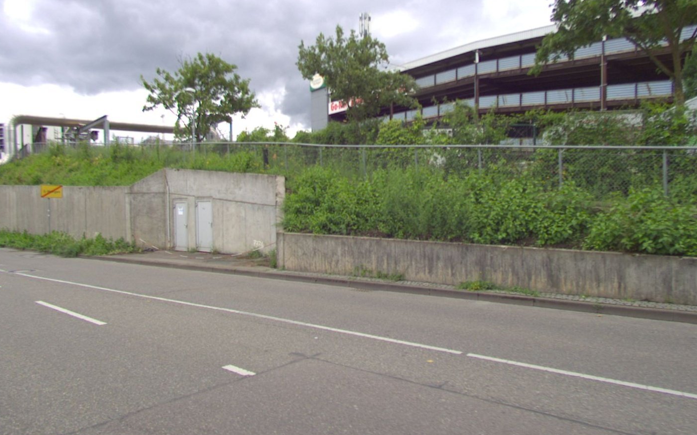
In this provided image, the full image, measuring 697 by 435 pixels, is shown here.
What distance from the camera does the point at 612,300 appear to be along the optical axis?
7.92 meters

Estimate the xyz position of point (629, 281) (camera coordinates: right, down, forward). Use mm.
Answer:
(4555, 1009, 8083)

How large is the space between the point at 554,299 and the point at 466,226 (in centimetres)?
258

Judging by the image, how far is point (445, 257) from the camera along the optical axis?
10.1 m

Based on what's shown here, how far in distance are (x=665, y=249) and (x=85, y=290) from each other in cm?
1047

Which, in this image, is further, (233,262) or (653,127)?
(233,262)

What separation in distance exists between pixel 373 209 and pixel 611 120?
6183mm

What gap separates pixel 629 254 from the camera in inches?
318

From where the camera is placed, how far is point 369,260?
1128 centimetres

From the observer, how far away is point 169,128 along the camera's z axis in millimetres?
48200

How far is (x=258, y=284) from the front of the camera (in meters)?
10.7

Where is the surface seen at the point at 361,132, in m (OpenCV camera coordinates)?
(0.49, -3.22, 19.21)

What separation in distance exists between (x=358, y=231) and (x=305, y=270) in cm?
162

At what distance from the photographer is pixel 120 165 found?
23.5m

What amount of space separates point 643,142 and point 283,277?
8.83 m

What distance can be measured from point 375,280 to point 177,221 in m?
11.6

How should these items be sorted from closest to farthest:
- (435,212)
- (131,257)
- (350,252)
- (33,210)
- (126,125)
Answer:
1. (435,212)
2. (350,252)
3. (131,257)
4. (33,210)
5. (126,125)

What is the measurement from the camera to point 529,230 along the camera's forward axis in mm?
9659

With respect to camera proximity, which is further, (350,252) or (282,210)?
(282,210)

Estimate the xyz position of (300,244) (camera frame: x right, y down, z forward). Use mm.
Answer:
(-1243, 673, 12646)

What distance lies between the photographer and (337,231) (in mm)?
12304

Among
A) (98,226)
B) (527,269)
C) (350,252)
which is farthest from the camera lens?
(98,226)

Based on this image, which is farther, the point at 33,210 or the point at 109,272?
the point at 33,210
